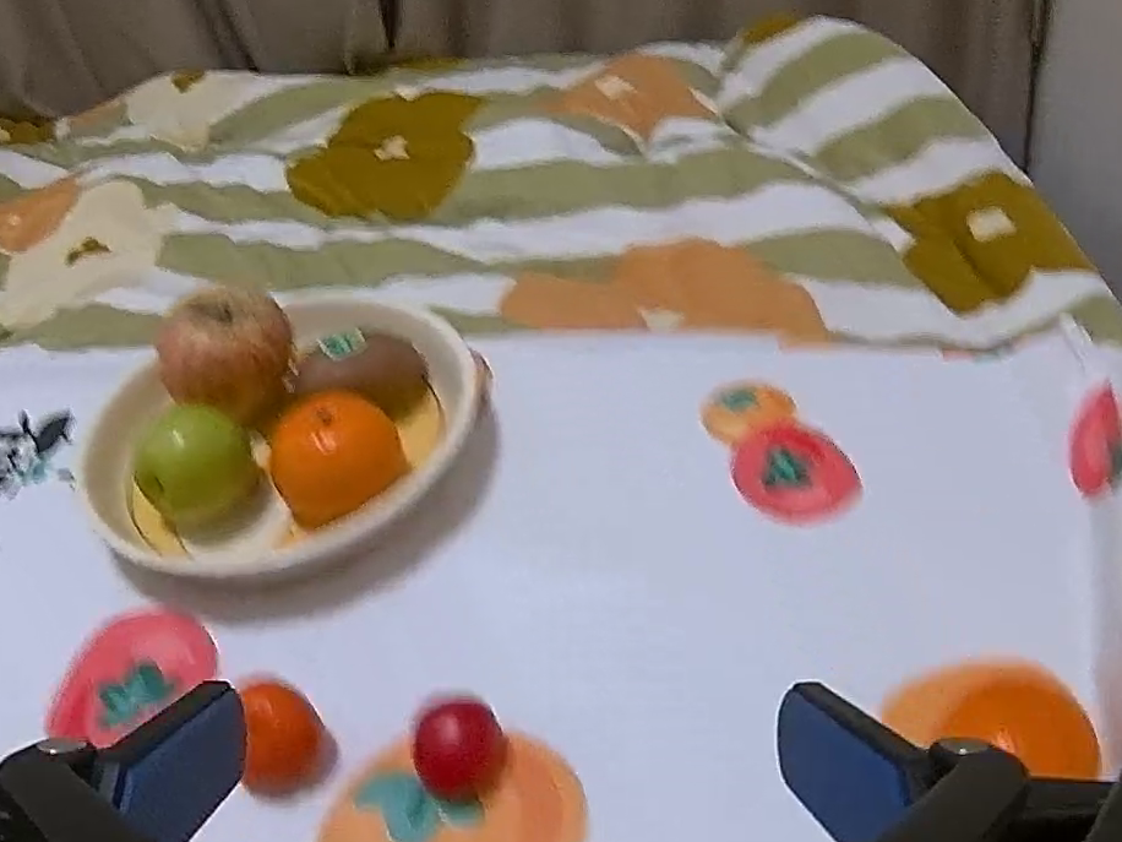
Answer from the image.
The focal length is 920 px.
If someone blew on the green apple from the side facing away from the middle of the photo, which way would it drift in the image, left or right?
right
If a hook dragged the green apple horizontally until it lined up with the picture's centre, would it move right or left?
right
